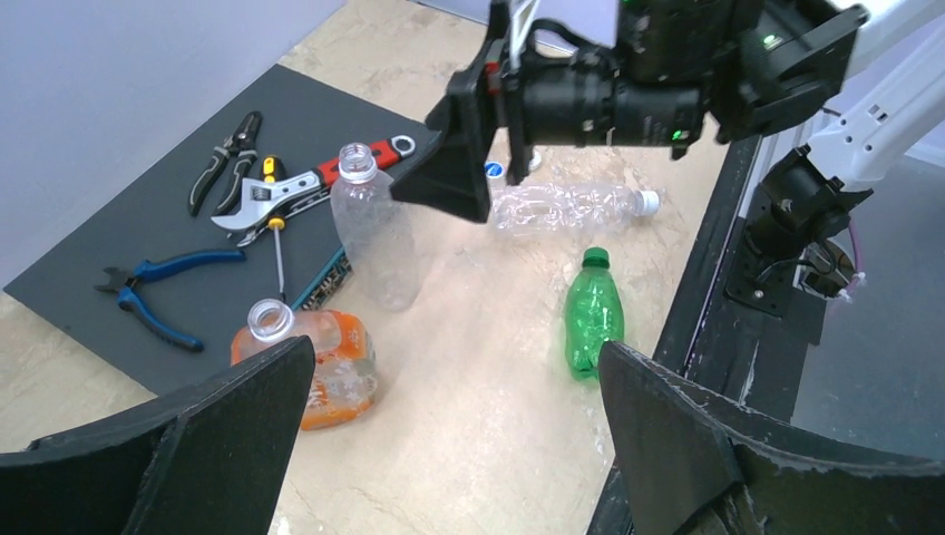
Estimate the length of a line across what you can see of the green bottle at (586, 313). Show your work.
Physical size ≈ 6.0 cm
Opposite edges: (565, 313), (622, 313)
Size in pixels = 622 - 565 = 57 px
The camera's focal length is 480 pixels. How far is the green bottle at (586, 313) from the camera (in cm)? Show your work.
Distance from the camera = focal length * physical size / size in pixels = 480 * 6.0 / 57 = 50.5 cm
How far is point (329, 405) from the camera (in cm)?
45.4
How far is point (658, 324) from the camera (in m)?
0.55
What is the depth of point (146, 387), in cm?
46.4
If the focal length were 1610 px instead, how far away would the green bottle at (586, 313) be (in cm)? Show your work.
Distance from the camera = focal length * physical size / size in pixels = 1610 * 6.0 / 57 = 169.5 cm
